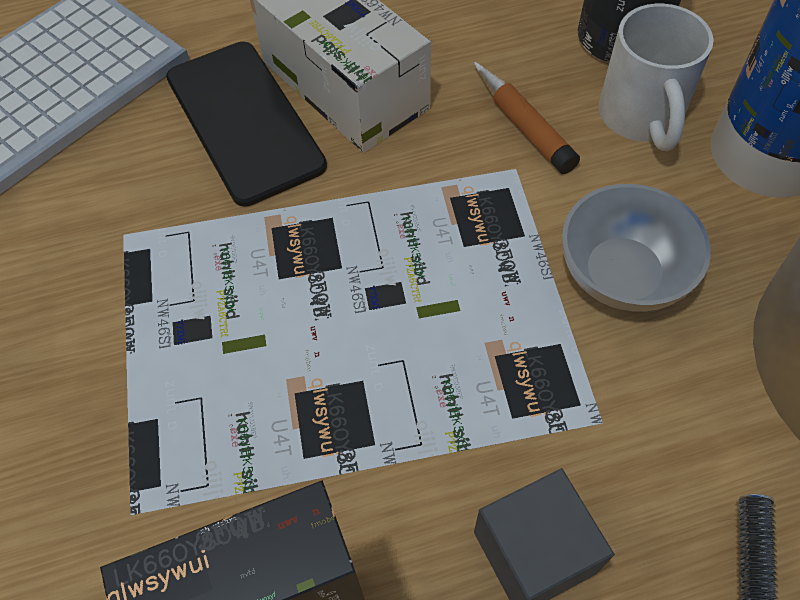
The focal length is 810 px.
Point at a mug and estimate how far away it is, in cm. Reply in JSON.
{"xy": [653, 85], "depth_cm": 57.6}
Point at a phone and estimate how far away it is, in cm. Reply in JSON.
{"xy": [246, 123], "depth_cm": 63.2}
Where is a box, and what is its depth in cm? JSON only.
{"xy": [348, 62], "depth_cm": 57.6}
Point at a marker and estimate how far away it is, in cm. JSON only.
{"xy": [531, 122], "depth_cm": 61.4}
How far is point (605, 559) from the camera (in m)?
0.419
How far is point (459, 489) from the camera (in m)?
0.491
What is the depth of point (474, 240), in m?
0.582
